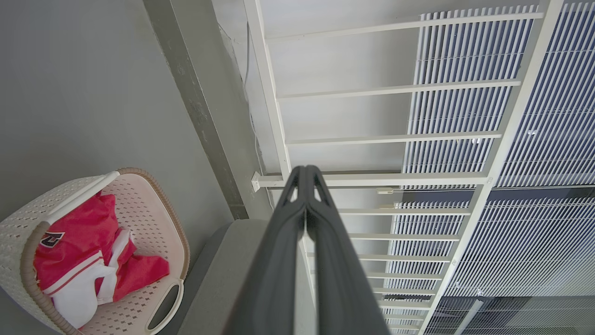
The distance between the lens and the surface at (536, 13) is 56.4 centimetres.
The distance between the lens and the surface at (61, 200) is 26.9 centimetres.
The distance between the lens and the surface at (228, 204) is 94.9 centimetres.
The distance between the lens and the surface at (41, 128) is 35.3 centimetres.
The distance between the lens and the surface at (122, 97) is 50.3 centimetres.
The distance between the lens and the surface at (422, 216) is 109.4 centimetres.
